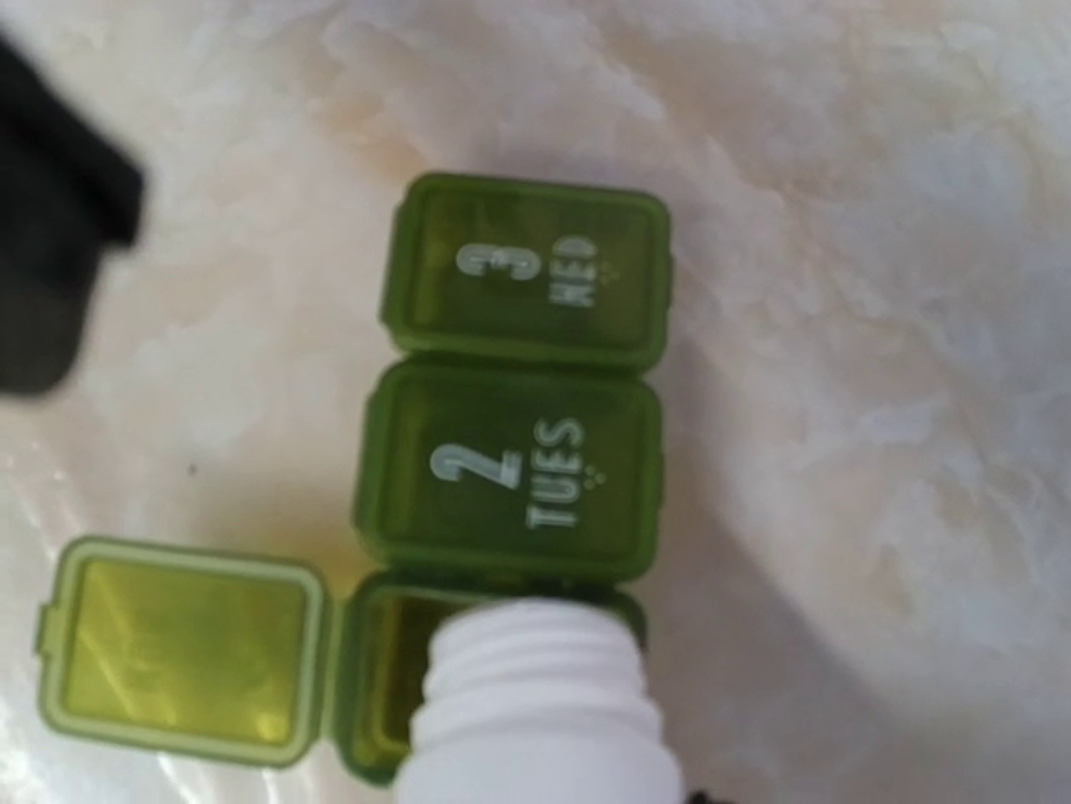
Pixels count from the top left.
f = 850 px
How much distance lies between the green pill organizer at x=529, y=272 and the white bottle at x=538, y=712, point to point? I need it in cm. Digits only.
6.2
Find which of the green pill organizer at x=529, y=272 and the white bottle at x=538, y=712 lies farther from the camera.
green pill organizer
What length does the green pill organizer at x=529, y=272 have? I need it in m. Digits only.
0.040
